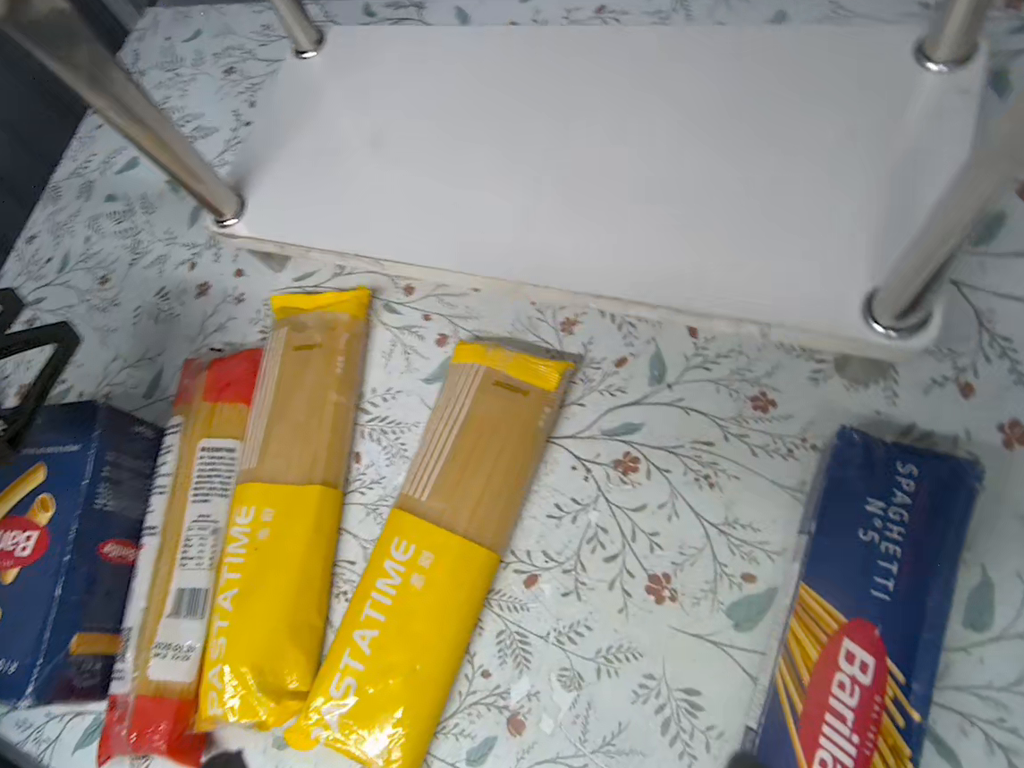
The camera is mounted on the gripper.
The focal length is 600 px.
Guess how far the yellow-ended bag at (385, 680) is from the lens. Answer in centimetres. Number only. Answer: 36.3
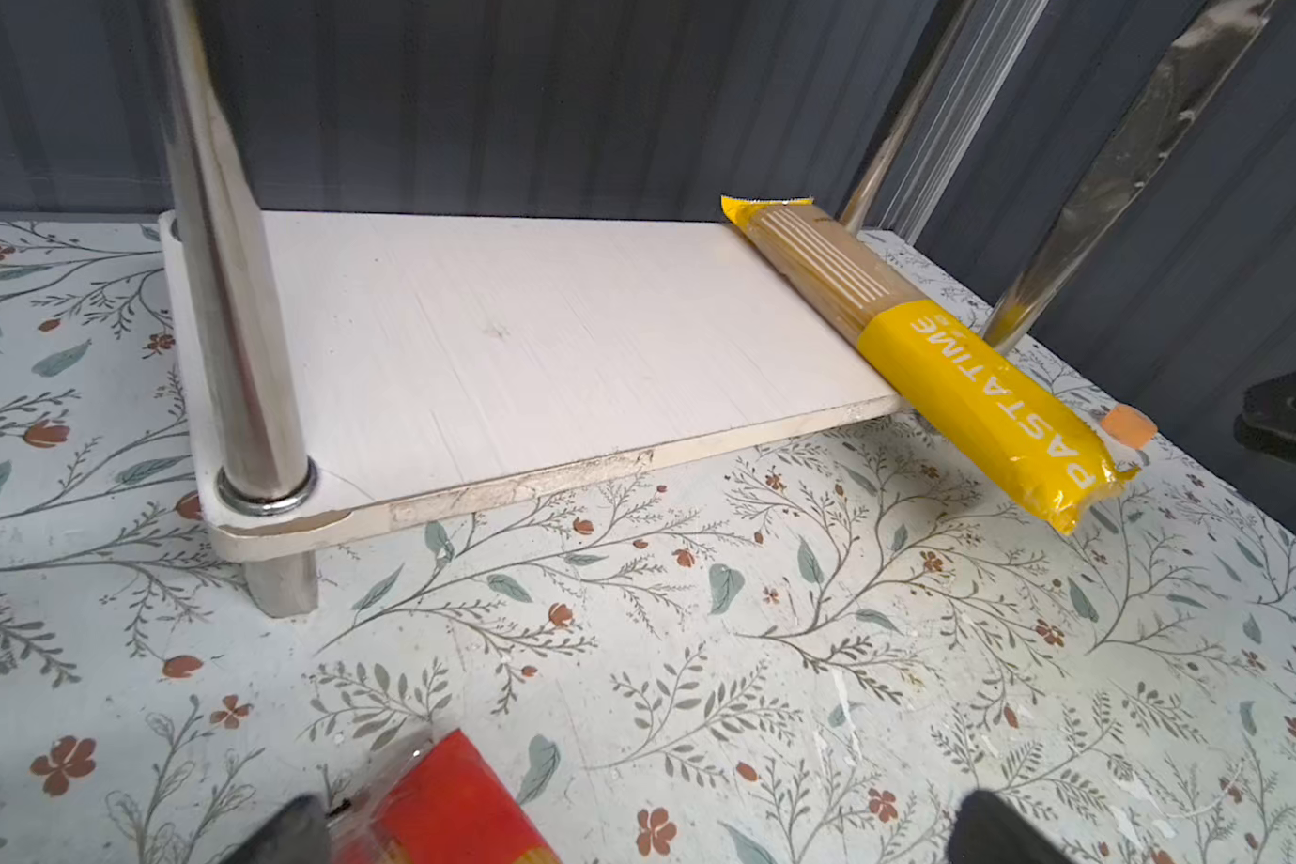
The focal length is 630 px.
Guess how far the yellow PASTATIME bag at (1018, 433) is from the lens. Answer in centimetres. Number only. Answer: 34.2
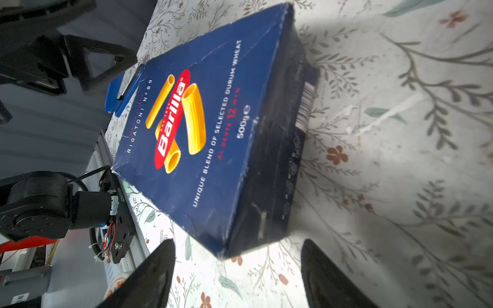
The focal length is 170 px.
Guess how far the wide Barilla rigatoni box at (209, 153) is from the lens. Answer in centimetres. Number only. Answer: 10.9
